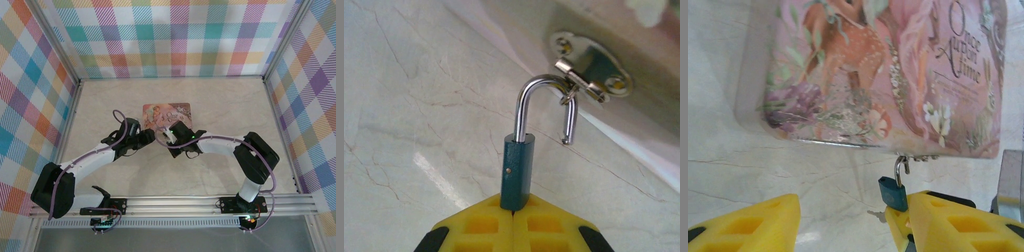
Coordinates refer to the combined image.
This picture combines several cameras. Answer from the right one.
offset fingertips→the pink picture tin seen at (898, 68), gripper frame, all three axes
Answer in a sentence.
My fingers reach the pink picture tin seen at (898, 68) once I move 2.5 cm to the right, 5.1 cm up and 5.1 cm forward.
